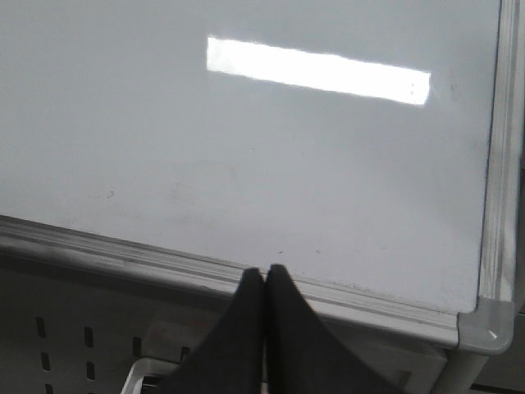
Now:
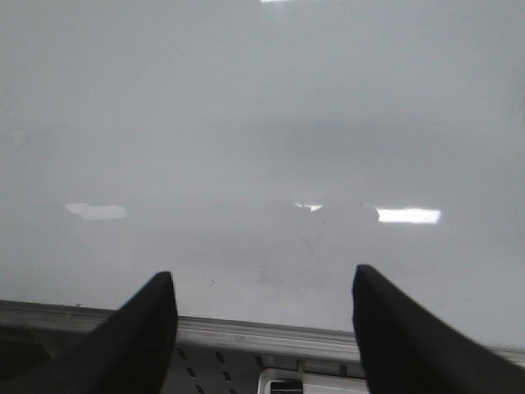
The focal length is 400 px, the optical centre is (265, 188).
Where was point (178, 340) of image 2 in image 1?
[50, 253]
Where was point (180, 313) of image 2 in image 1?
[60, 225]
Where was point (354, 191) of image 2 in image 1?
[289, 121]
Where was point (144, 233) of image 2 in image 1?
[43, 125]
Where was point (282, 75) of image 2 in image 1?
out of view
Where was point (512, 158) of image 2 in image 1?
[437, 116]
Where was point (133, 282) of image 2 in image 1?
[10, 180]
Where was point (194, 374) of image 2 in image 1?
[48, 365]
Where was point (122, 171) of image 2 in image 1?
[38, 54]
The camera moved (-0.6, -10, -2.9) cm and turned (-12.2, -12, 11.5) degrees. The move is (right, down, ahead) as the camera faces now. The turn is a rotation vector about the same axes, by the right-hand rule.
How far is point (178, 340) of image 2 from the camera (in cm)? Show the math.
Same point in image 1: (50, 253)
Lens distortion: small
With the camera's turn undone = (50, 253) rotated by (12.2, 12, -11.5) degrees = (158, 195)
Shift in y = 195 - 340 = -145 px
Pixels from centre = 195 - 188 = 7 px
Depth = (focal length * move down - pixels from centre * move ahead) / shift = (400 * (-10) - 7 * (-2.9)) / (-145) = (-4000 - (-20.3)) / (-145) = -3979.7 / (-145) = 27.4 cm
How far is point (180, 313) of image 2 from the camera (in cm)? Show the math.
Same point in image 1: (60, 225)
Lens distortion: small
With the camera's turn undone = (60, 225) rotated by (12.2, 12, -11.5) degrees = (160, 169)
Shift in y = 169 - 313 = -144 px
Pixels from centre = 169 - 188 = -19 px
Depth = (focal length * move down - pixels from centre * move ahead) / shift = (400 * (-10) - (-19) * (-2.9)) / (-144) = (-4000 - 55.1) / (-144) = -4055.1 / (-144) = 28.2 cm
